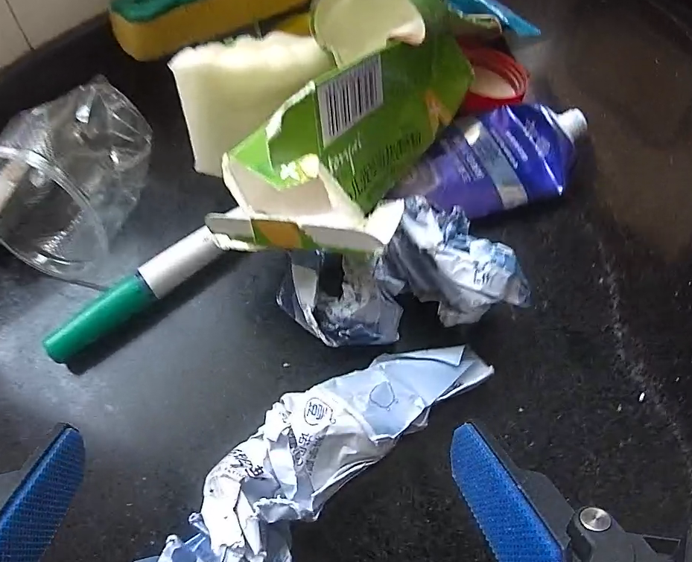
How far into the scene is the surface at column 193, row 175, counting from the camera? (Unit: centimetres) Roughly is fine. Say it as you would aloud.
twenty centimetres
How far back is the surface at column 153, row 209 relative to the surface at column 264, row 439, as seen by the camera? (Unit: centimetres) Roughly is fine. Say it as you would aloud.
seven centimetres
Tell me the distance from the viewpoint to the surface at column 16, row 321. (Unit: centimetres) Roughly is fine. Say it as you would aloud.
sixteen centimetres
